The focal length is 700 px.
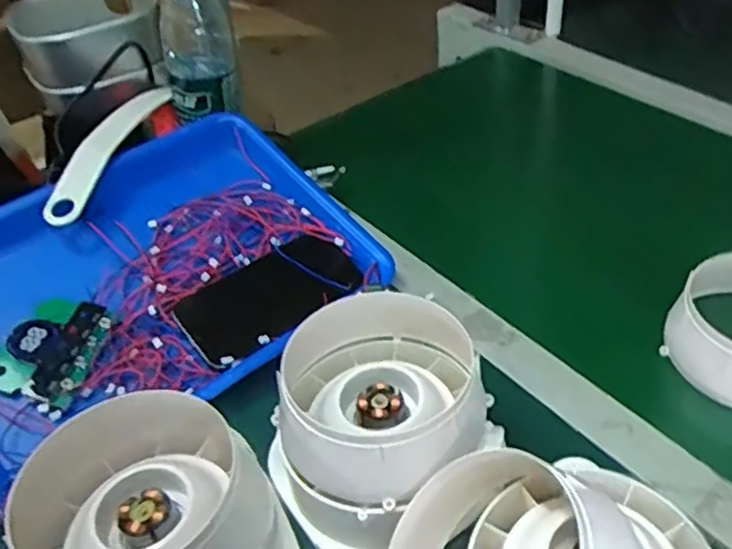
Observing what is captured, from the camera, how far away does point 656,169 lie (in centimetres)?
98.6

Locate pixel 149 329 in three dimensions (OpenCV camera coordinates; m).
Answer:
(-0.166, 0.042, 0.551)

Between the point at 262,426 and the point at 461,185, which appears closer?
the point at 262,426

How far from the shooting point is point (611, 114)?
98.2cm

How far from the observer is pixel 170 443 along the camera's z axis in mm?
436

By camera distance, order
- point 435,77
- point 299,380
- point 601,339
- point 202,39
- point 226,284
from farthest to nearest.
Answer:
point 601,339 > point 435,77 > point 202,39 > point 226,284 > point 299,380

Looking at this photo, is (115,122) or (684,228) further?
(684,228)

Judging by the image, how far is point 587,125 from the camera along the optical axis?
99.3 cm

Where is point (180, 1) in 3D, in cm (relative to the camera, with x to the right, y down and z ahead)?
(-16.3, -24.1, 62.4)

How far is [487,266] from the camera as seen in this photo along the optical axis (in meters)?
1.04

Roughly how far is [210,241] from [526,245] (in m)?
0.58

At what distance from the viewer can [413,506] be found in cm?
37.8

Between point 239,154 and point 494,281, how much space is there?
1.670 ft

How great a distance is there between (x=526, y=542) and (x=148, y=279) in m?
0.36

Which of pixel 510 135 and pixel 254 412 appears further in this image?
pixel 510 135

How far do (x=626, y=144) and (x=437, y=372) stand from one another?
0.67 metres

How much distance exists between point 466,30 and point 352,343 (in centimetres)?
71.3

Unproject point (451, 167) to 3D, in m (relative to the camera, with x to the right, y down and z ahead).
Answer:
(0.124, -0.155, 0.995)

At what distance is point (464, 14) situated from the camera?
102.9cm

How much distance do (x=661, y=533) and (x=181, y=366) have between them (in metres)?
0.34

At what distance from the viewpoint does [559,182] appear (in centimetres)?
101.9

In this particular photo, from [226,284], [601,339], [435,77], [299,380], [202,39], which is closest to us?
[299,380]

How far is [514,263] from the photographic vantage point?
104.7cm
